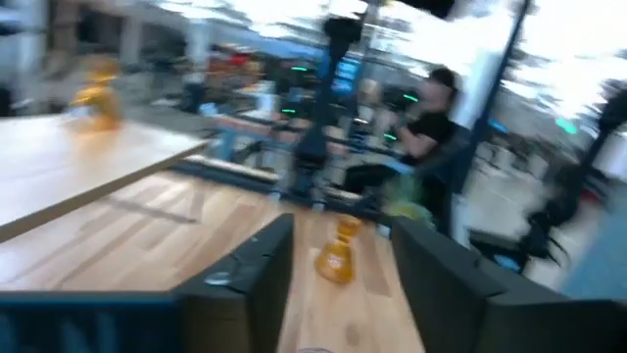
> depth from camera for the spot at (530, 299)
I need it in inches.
2.1 in
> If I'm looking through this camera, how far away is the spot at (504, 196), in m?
3.195 m
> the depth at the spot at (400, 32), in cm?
286.9 cm
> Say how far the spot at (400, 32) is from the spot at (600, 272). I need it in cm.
230.7 cm
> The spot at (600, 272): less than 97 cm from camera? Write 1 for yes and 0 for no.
0
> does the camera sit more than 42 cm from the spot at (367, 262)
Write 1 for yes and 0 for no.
1
